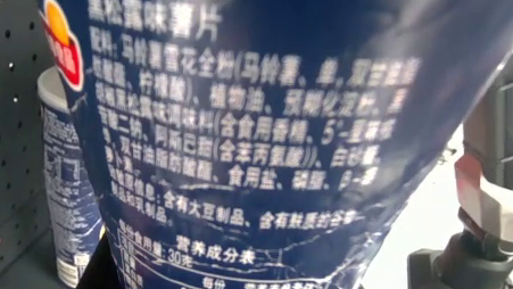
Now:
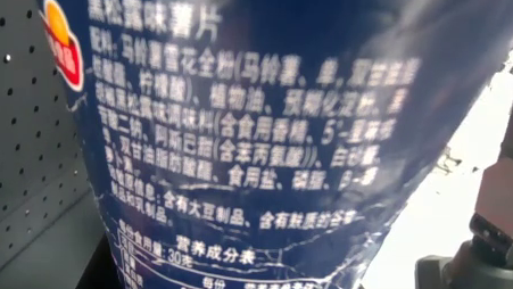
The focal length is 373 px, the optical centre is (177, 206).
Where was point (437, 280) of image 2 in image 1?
[428, 274]
